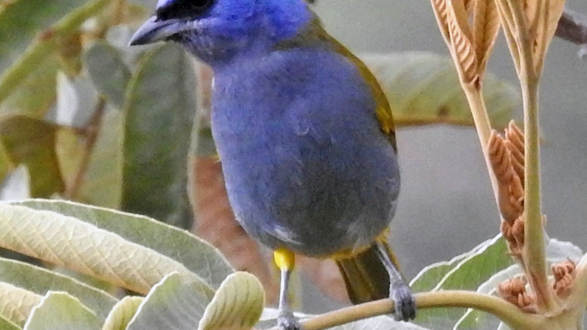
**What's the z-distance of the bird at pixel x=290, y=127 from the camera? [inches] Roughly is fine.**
Looks like 20 inches.

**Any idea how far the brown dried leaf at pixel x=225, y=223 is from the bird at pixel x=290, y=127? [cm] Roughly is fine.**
The distance is about 8 centimeters.

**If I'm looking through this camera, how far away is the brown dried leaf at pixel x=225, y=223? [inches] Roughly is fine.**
Roughly 23 inches.

